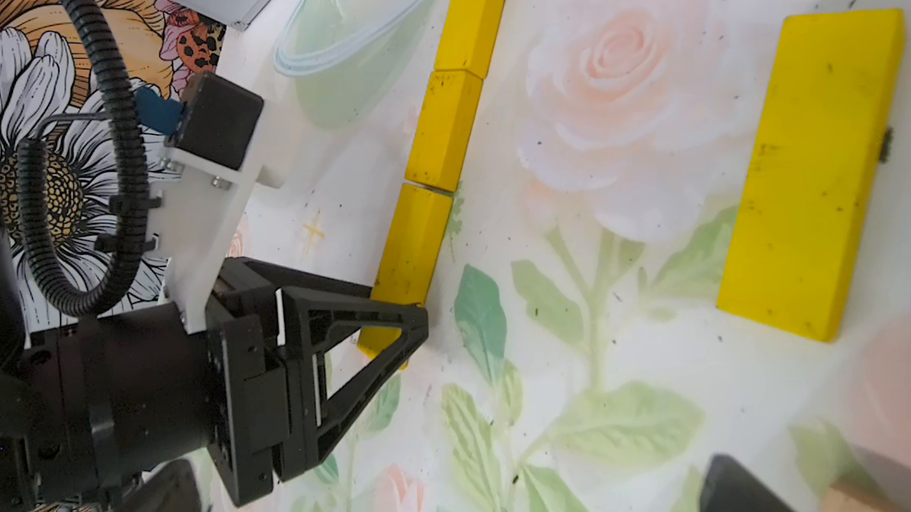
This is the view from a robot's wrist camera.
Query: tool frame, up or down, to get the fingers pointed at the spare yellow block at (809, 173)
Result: up
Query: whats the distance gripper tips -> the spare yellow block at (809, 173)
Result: 14cm
